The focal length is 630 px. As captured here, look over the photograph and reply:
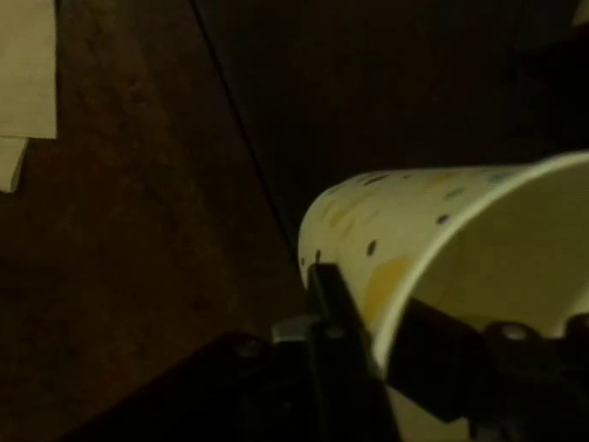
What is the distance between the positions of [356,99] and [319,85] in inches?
0.89

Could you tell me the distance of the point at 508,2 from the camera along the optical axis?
355mm

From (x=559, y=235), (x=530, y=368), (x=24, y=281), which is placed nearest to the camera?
(x=530, y=368)

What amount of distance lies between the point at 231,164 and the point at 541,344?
266 mm

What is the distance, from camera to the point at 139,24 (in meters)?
0.356

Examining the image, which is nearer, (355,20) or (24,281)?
(355,20)

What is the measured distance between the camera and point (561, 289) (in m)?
0.195

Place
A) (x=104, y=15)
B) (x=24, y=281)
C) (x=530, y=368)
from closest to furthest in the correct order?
(x=530, y=368)
(x=104, y=15)
(x=24, y=281)

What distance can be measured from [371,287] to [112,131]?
0.862ft

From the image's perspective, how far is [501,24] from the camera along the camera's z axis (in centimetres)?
35.6

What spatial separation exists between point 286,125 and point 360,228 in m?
0.201

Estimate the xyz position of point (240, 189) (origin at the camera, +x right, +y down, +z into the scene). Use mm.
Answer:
(-33, -19, 372)

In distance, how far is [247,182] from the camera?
14.63 inches

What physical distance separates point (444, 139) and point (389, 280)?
24.5cm

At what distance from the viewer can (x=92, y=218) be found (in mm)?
377

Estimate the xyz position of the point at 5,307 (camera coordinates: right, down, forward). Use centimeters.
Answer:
(-18.6, 5.6, 38.9)

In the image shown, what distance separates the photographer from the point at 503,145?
0.368 m

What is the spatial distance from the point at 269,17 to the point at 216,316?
0.590 ft

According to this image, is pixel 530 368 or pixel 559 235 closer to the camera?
pixel 530 368

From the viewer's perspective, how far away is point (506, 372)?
0.110 m

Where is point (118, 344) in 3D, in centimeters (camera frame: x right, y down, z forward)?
(-11.2, 7.9, 39.1)

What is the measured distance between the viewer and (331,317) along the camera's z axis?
5.45 inches

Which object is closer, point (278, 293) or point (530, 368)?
point (530, 368)
